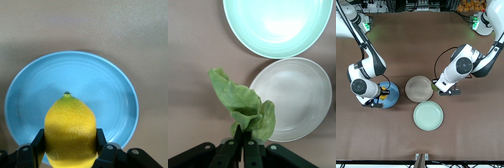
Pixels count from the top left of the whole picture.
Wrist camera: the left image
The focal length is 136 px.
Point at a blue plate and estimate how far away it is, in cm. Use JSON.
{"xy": [114, 94], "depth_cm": 20.8}
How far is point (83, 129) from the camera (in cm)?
13.0
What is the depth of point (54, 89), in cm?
21.2
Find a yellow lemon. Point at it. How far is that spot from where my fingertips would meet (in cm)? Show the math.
Where the fingertips would meet: pixel (71, 133), depth ≈ 16.4 cm
Yellow lemon: pixel (70, 133), depth ≈ 12.6 cm
Ahead = object depth - fingertip depth = 12.6 - 16.4 = -3.8 cm
Right of the fingertips ≈ 0.2 cm
Down from the fingertips ≈ -1.4 cm
Total distance = √(ahead² + right² + down²) = √((-3.8)² + 0.2² + (-1.4)²) = 4.1 cm
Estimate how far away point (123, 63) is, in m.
0.21
